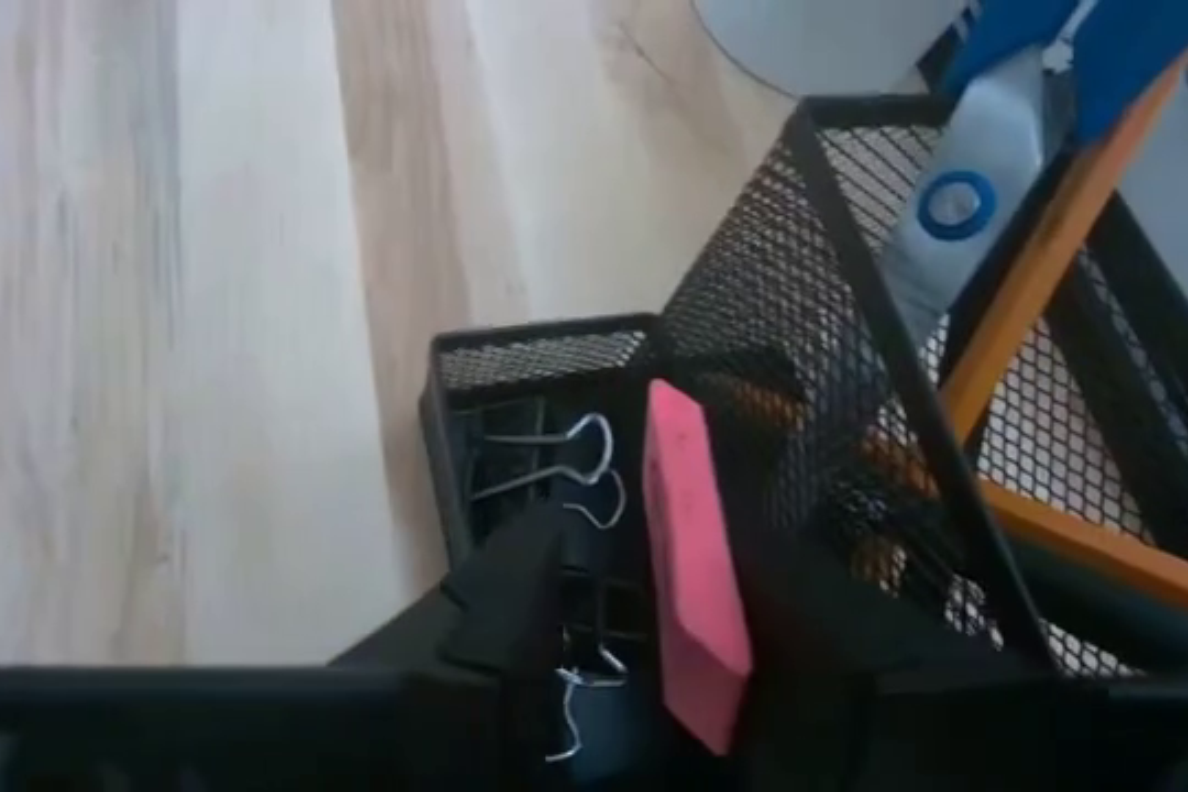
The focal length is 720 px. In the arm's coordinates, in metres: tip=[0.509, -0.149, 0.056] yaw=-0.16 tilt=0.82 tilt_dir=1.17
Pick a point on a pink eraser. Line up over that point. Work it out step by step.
Pink eraser: at (691, 548)
Spot straight below the gripper: (634, 520)
Gap right in the image ≈ -0.001 m
Gap up in the image ≈ -0.008 m
Image right, in the arm's axes = (cos(yaw), sin(yaw)) = (cos(-0.16), sin(-0.16)) = (0.987, -0.159)
Image up, in the arm's axes = (-sin(yaw), cos(yaw)) = (0.159, 0.987)
Move = gap right × image right + gap up × image up = -0.001 × (0.987, -0.159) + (-0.008) × (0.159, 0.987) = (-0.002, -0.008) m
Target = tip + move = (0.509, -0.149) + (-0.002, -0.008) = (0.507, -0.157) m
Distance to move = √((-0.002)² + (-0.008)²) = 0.008 m
Lined up before the move (within 0.02 m)? 0.008 < 0.02, so yes
